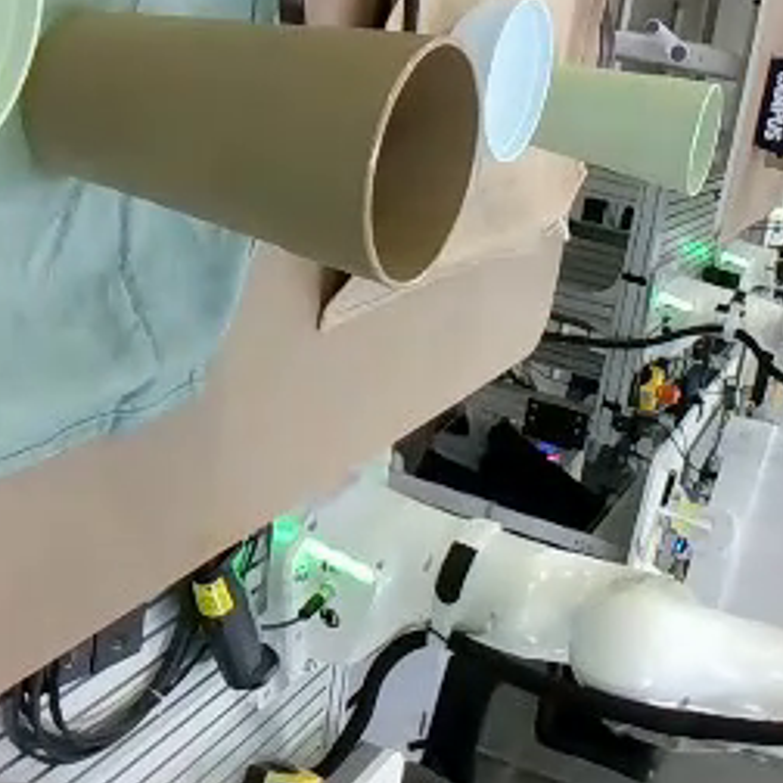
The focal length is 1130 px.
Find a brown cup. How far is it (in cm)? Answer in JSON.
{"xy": [309, 141], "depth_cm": 35.3}
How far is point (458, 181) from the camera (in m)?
0.413
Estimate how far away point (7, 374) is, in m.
0.469
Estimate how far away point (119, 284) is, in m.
0.520
